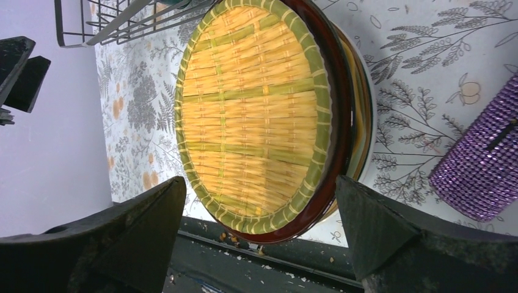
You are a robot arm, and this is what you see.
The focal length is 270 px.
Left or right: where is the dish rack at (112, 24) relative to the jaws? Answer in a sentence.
The side of the gripper that the dish rack at (112, 24) is on is the left.
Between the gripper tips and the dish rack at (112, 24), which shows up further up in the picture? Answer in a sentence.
The dish rack at (112, 24) is further up in the picture.
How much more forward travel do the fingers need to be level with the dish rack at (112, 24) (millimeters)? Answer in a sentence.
Looking down the gripper's axis, the fingertips are behind the dish rack at (112, 24) by 194 millimeters.
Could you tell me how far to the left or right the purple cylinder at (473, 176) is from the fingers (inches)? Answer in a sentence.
The left/right gap between the gripper fingers and the purple cylinder at (473, 176) measures 4.3 inches right.
